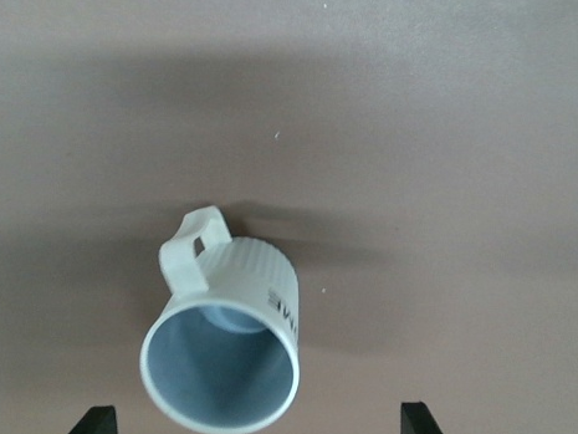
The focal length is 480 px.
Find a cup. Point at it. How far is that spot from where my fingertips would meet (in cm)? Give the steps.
Where the fingertips would meet: at (261, 410), depth ≈ 16.4 cm
Cup: at (219, 352), depth ≈ 32.2 cm
Ahead = object depth - fingertip depth = 32.2 - 16.4 = 15.8 cm
Right of the fingertips ≈ -3.8 cm
Down from the fingertips ≈ 1.8 cm
Straight-line distance = √(ahead² + right² + down²) = √(15.8² + (-3.8)² + 1.8²) = 16.3 cm
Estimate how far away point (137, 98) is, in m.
0.30
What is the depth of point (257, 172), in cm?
31.0
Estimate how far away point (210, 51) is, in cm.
28.5
